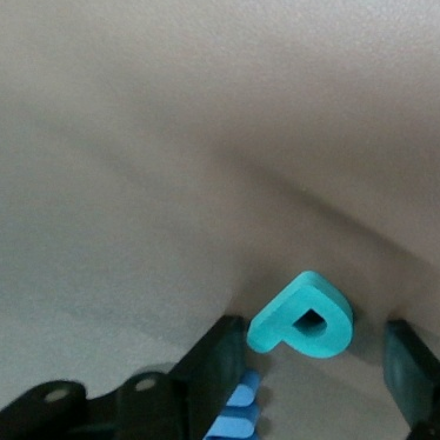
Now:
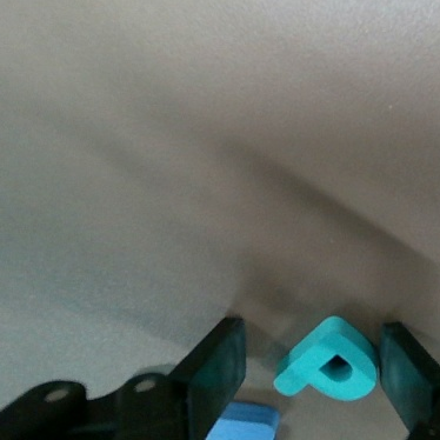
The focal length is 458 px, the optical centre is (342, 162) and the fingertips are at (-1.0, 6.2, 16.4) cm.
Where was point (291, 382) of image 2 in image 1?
[264, 339]
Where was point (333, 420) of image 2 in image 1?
[313, 383]
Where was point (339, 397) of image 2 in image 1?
[314, 354]
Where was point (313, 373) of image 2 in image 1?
[286, 329]
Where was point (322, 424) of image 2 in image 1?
[302, 387]
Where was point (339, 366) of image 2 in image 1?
[315, 323]
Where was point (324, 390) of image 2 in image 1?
[298, 346]
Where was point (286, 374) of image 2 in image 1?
[258, 330]
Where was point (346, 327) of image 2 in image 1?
[320, 280]
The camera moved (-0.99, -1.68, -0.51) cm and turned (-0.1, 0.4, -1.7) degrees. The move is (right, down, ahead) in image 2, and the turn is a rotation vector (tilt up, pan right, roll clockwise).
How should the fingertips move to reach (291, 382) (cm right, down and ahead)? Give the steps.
Match in image 1: (264, 339)
Lens distortion: small
Without the rotation = (264, 339) rotated by (0.1, -0.4, 1.7) degrees = (256, 336)
Shift in y = 336 - 382 = -46 px
Pixels from centre = 336 - 162 = 174 px
Depth = (focal length · move down - pixels from centre · move ahead) / shift = (458 · (-1.68) - 174 · (-0.51)) / (-46) = (-769.44 - (-88.74)) / (-46) = -680.7 / (-46) = 14.8 cm
Right of the camera = (x - centre x) · depth / focal length = (291 - 342) · 14.8 / 458 = -1.6 cm
Down from the camera = (y - centre y) · depth / focal length = (382 - 162) · 14.8 / 458 = 7.1 cm
Offset = (right, down, depth) - fingertips = (-1.6, 7.1, 14.8) - (-1.0, 6.2, 16.4) = (-0.6, 0.9, -1.6) cm
Is that point where the fingertips would close? yes
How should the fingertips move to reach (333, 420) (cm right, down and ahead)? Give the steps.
Match in image 1: (313, 383)
Lens distortion: small
Without the rotation = (313, 383) rotated by (0.1, -0.4, 1.7) degrees = (303, 381)
Shift in y = 381 - 420 = -39 px
Pixels from centre = 381 - 162 = 219 px
Depth = (focal length · move down - pixels from centre · move ahead) / shift = (458 · (-1.68) - 219 · (-0.51)) / (-39) = (-769.44 - (-111.69)) / (-39) = -657.75 / (-39) = 16.9 cm
Right of the camera = (x - centre x) · depth / focal length = (333 - 342) · 16.9 / 458 = -0.3 cm
Down from the camera = (y - centre y) · depth / focal length = (420 - 162) · 16.9 / 458 = 9.5 cm
Offset = (right, down, depth) - fingertips = (-0.3, 9.5, 16.9) - (-1.0, 6.2, 16.4) = (0.7, 3.3, 0.5) cm
Is that point where the fingertips would close? no
